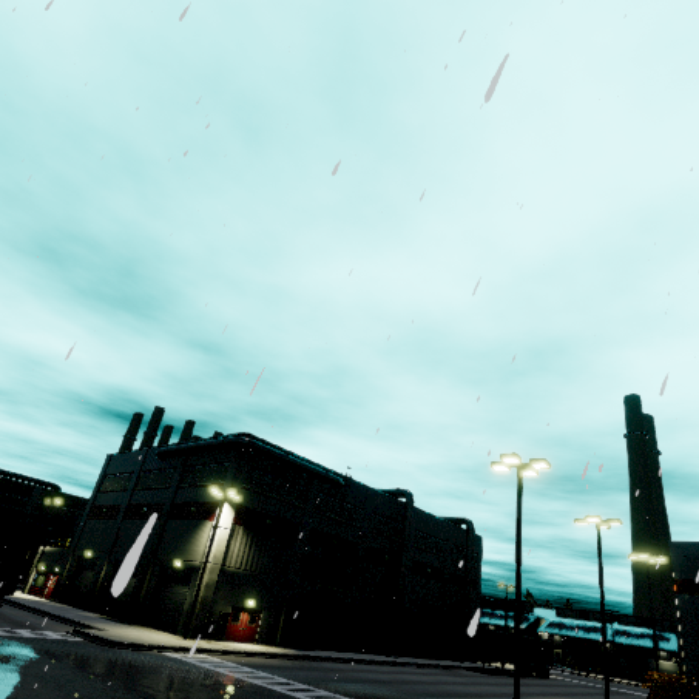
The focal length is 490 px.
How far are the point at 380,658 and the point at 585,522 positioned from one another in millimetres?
25584

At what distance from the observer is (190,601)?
3496 cm

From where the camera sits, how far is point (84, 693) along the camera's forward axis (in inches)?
593

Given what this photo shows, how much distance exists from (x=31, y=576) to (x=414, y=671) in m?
42.8

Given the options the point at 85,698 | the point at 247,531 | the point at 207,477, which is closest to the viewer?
the point at 85,698

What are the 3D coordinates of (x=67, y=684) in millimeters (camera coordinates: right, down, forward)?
(-9126, 11136, 15947)

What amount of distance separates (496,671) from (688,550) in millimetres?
29995

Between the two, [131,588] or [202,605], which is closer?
[202,605]

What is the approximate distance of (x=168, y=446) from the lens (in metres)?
45.5

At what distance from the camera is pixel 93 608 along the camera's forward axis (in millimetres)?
43056

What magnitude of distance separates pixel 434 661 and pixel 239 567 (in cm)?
2618

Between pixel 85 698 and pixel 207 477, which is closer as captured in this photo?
pixel 85 698

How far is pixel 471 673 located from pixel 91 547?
38.6 metres

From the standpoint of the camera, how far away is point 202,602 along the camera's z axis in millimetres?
34165

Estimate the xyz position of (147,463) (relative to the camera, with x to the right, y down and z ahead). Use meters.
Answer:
(-19.69, 12.00, 49.12)

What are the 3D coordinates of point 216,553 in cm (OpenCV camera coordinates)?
(-956, 1542, 3578)

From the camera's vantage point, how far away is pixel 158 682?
60.3 ft

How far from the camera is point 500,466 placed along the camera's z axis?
68.5ft

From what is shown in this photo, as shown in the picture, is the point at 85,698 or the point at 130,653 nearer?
the point at 85,698

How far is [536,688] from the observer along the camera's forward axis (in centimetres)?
3911

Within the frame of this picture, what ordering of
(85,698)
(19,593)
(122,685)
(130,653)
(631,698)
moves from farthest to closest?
1. (19,593)
2. (631,698)
3. (130,653)
4. (122,685)
5. (85,698)

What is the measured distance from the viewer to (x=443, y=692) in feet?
92.4

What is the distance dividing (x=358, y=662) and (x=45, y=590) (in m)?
34.5
